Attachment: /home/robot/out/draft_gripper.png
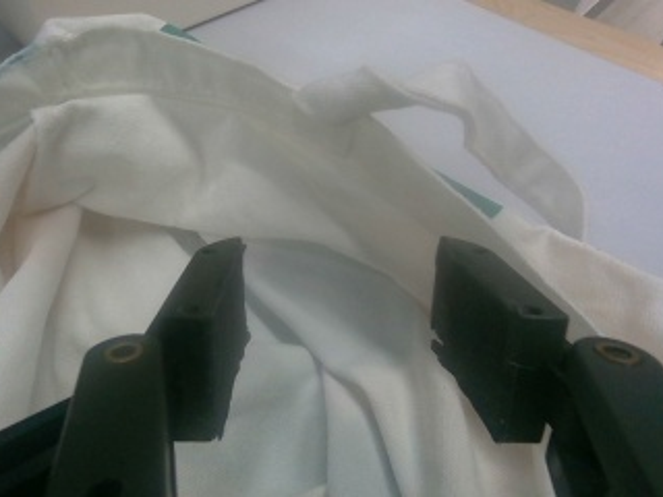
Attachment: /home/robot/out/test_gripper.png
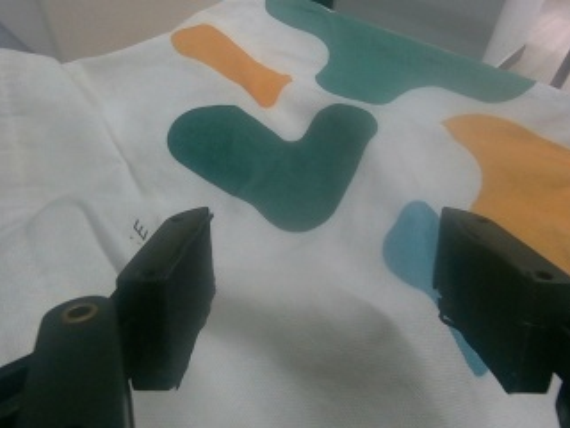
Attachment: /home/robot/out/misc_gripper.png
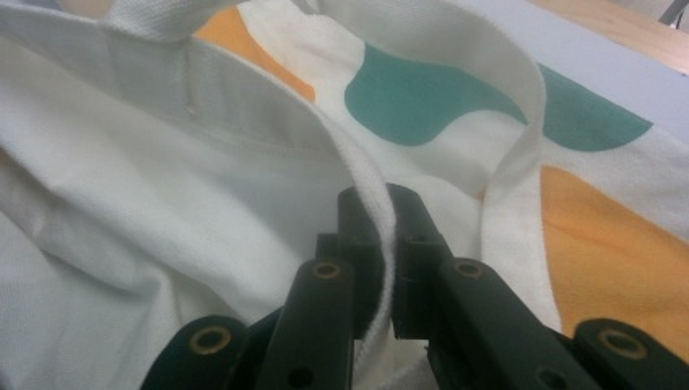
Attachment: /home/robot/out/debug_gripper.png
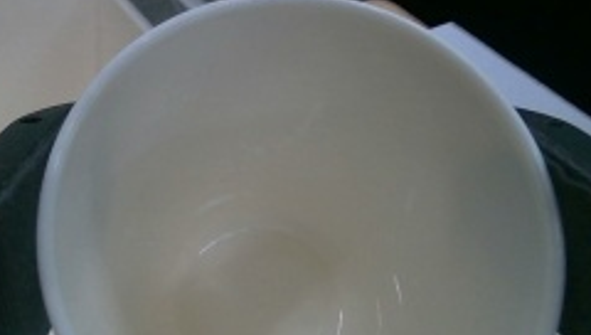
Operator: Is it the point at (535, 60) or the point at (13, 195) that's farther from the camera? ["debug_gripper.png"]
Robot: The point at (535, 60)
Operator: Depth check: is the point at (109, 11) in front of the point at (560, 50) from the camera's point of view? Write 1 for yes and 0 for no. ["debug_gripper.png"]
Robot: 1
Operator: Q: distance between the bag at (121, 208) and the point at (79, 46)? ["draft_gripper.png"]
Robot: 6.6 cm
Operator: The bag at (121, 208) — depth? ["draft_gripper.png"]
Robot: 19.4 cm
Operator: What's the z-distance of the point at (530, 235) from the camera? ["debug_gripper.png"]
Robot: 8.9 cm
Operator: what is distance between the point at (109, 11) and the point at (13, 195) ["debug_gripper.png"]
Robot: 21.0 cm
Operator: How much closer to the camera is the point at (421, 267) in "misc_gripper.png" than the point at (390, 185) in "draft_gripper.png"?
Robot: 5.9 cm
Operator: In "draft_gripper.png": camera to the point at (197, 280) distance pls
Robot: 8.2 cm
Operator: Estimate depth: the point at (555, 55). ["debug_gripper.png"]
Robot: 119.4 cm
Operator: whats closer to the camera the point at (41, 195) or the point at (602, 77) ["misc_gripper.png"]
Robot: The point at (41, 195)
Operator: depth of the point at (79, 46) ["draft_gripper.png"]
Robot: 16.2 cm
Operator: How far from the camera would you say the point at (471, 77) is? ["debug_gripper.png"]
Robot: 9.5 cm
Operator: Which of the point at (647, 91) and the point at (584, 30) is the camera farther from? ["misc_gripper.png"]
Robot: The point at (584, 30)
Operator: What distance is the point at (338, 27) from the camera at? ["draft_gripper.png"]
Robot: 34.8 cm
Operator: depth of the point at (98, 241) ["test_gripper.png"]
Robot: 15.3 cm
